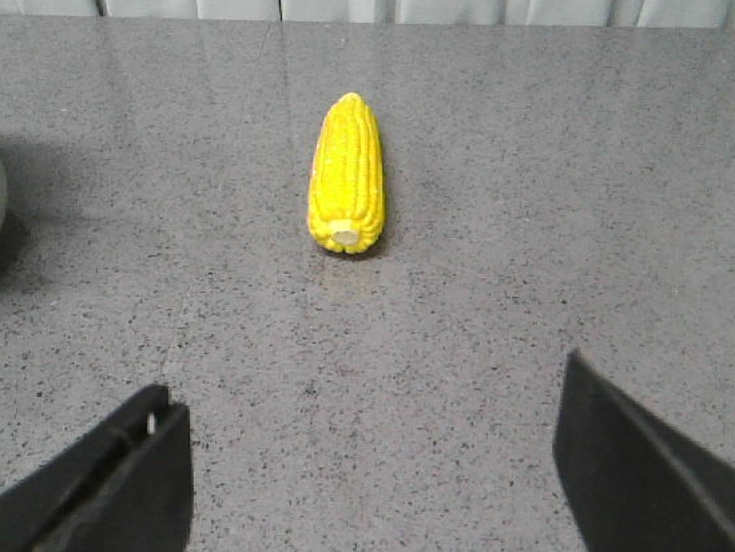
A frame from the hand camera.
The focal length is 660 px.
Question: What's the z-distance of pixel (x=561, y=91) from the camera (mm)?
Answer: about 608 mm

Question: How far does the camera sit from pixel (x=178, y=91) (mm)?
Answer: about 598 mm

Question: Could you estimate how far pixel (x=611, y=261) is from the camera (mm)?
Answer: about 445 mm

